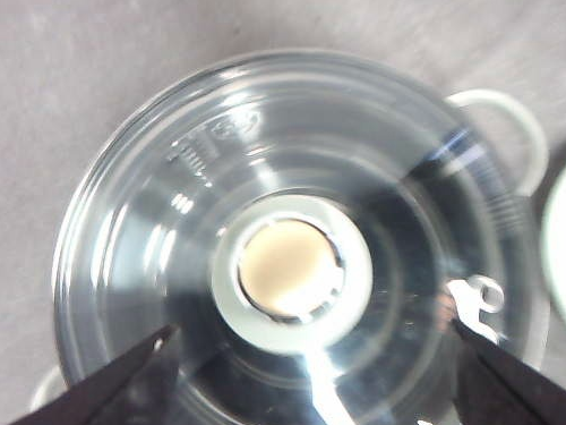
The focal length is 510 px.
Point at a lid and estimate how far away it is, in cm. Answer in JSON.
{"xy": [286, 207], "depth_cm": 21.5}
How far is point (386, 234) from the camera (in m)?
0.365
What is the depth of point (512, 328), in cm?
25.9
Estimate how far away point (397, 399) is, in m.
0.329
